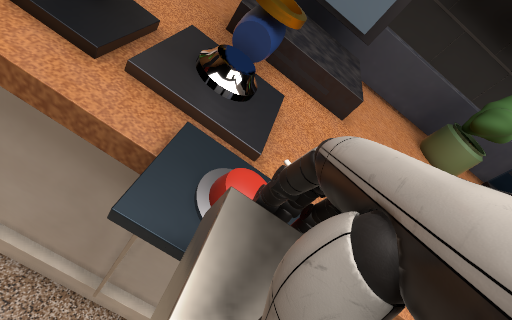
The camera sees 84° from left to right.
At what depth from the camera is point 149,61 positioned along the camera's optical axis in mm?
502

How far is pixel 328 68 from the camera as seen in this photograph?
2.754 feet

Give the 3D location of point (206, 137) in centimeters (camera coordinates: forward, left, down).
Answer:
(46.8, 8.2, -3.7)

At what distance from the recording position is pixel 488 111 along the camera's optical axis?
3.346 ft

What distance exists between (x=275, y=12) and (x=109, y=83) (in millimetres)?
361

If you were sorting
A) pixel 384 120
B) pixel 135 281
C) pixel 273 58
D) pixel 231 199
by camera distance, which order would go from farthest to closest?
1. pixel 384 120
2. pixel 135 281
3. pixel 273 58
4. pixel 231 199

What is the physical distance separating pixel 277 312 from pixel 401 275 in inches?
1.95

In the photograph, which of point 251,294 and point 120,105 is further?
point 120,105

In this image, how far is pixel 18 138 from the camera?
64.4 cm

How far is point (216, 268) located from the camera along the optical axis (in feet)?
0.60

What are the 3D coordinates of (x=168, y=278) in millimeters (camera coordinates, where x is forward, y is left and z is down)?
(882, 272, 369)

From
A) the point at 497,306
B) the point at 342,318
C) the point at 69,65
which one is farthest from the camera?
the point at 69,65

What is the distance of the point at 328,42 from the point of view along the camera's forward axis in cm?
102.1

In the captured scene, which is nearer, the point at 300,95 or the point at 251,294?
the point at 251,294

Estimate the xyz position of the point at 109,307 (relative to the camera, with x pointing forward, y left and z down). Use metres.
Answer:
(1.061, 0.549, 0.553)

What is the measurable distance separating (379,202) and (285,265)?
0.142 feet

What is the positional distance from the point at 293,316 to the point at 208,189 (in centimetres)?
30.1

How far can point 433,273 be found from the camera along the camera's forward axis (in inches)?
2.96

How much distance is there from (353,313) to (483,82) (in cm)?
247.0

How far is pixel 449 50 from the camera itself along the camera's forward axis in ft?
6.17

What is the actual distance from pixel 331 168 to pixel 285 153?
475 millimetres

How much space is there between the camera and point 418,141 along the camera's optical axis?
124.8 centimetres

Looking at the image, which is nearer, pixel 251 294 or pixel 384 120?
pixel 251 294
